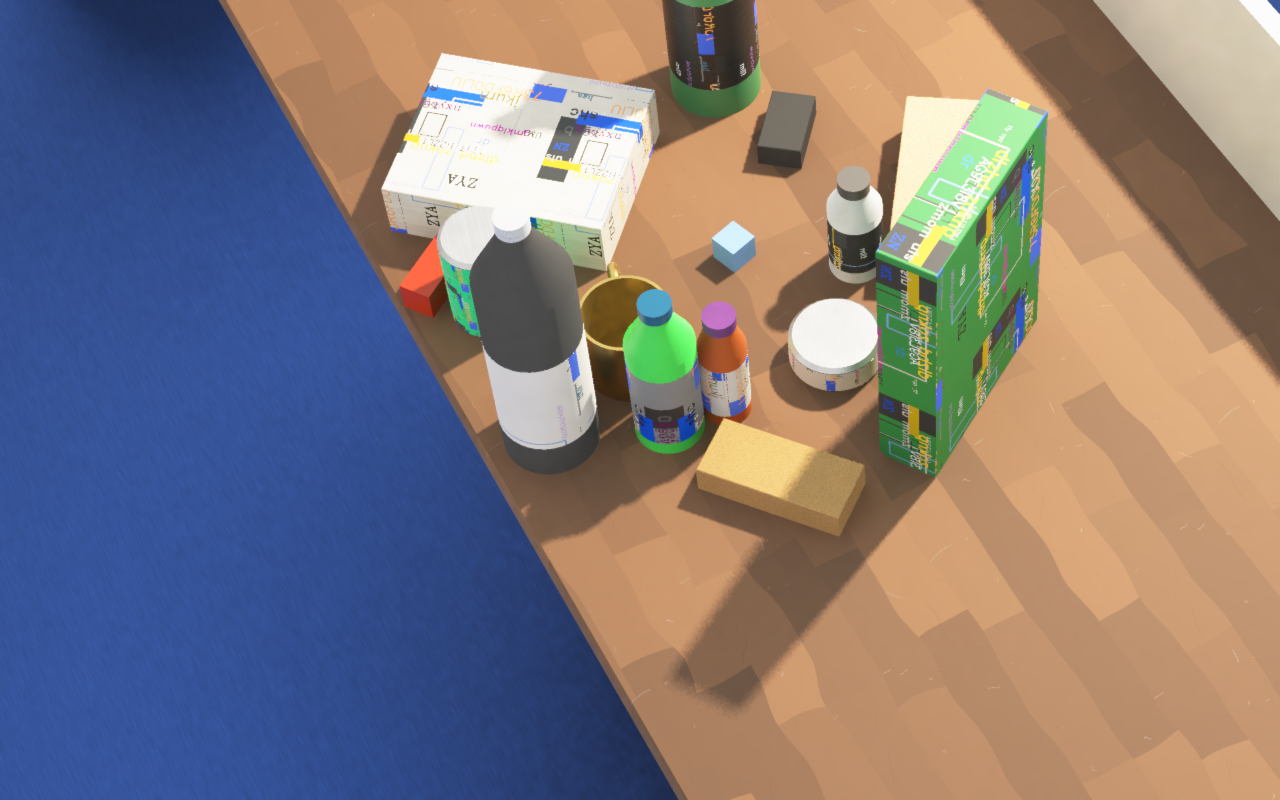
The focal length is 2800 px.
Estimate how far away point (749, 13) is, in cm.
263.5
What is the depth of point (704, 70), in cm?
266.8
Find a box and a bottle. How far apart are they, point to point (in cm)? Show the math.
Box: at (960, 281), depth ≈ 228.9 cm
Bottle: at (723, 365), depth ≈ 243.6 cm
Offset across the image ≈ 20.0 cm
Depth offset = 243.6 - 228.9 = 14.7 cm
Total distance = √(offset across the image² + depth offset²) = √(20.0² + 14.7²) = 24.8 cm
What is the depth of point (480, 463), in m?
3.643
